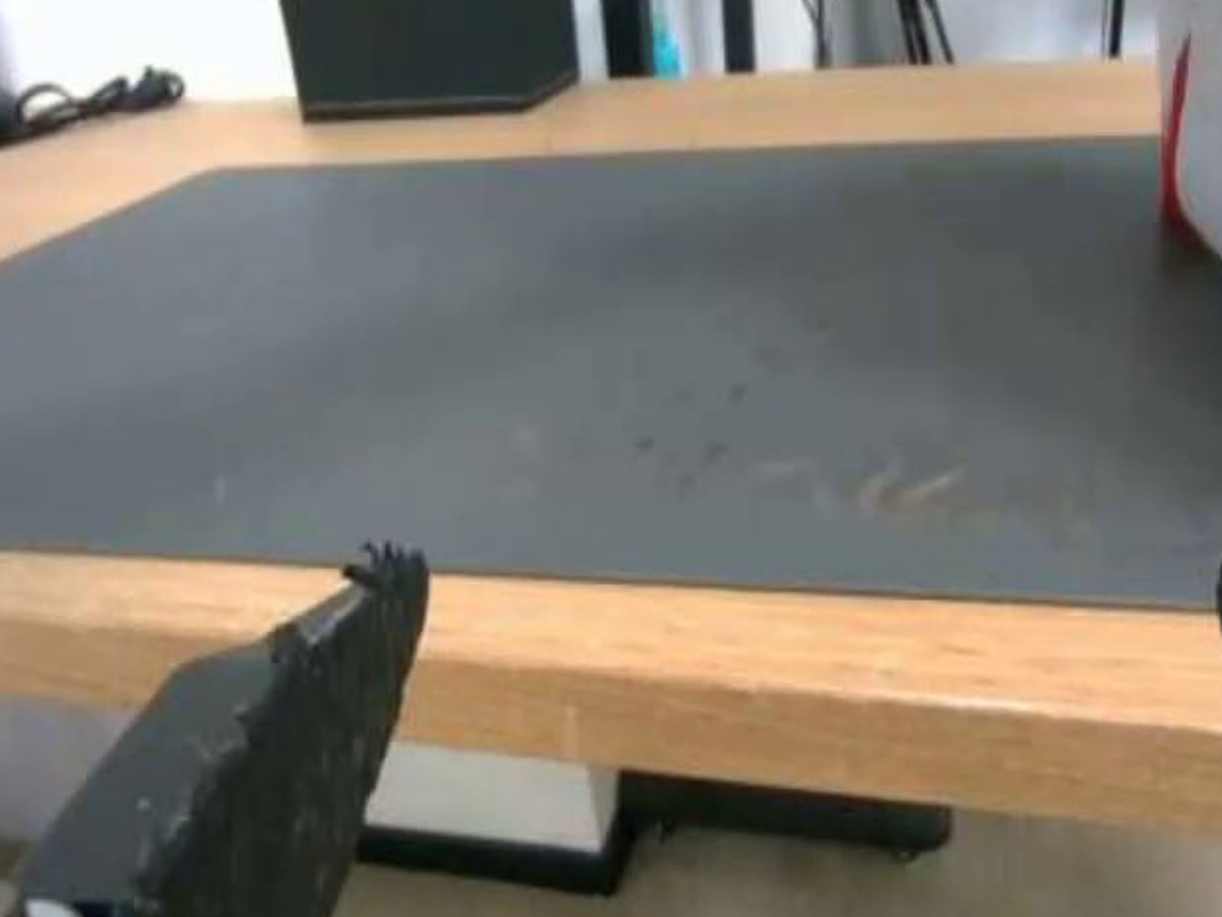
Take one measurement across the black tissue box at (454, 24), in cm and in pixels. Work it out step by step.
Actual span: about 22.6 cm
Edges: (287, 42), (571, 12)
Span in pixels = sqrt((571 - 287)^2 + (42 - 12)^2) = 286 px
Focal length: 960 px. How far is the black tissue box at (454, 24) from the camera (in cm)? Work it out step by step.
Depth = focal length * actual span / span in pixels = 960 * 22.6 / 286 = 75.9 cm
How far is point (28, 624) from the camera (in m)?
0.262
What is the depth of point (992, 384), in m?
0.314
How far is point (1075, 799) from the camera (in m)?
0.207
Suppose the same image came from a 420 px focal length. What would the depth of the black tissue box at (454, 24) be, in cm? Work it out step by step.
Depth = focal length * actual span / span in pixels = 420 * 22.6 / 286 = 33.2 cm
